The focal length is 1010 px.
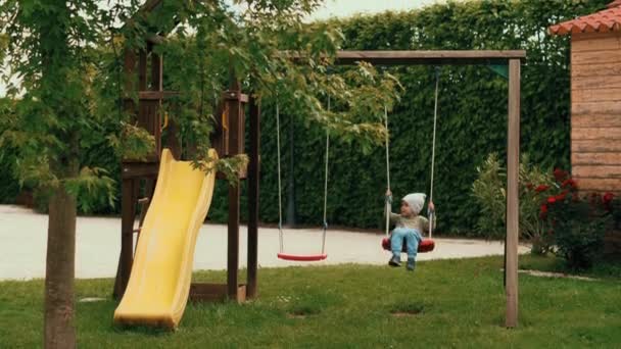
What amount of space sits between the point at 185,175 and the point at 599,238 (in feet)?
16.6

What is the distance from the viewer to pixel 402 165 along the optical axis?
16.9 meters

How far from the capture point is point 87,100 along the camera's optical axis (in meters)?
5.76

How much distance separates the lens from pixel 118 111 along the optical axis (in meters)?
6.13

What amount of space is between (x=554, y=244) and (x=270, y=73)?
23.1 feet

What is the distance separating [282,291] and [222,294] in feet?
3.02

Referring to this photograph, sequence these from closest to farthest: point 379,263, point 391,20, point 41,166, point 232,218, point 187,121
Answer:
point 41,166, point 187,121, point 232,218, point 379,263, point 391,20

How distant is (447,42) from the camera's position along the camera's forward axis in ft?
53.7

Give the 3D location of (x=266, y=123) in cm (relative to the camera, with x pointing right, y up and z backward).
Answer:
(-85, 96, -1914)

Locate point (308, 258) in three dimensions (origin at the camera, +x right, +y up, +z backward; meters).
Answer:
(-0.02, -0.83, -9.85)

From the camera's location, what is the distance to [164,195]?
9.16 m

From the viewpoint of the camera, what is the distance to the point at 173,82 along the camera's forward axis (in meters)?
6.58

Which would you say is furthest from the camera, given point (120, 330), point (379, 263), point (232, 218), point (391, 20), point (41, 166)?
point (391, 20)

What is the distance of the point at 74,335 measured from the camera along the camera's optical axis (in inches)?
256

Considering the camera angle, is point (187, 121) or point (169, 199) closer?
point (187, 121)

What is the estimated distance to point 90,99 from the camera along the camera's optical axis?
19.2 ft

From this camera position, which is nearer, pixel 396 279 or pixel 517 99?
pixel 517 99

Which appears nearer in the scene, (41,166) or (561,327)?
(41,166)

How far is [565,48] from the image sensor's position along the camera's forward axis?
48.7 ft

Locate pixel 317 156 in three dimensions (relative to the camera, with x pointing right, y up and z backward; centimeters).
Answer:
(12, 33, -1841)

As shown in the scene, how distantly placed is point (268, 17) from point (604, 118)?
7.37 m

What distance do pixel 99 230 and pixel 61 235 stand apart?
12683 millimetres

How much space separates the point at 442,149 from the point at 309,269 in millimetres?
5002
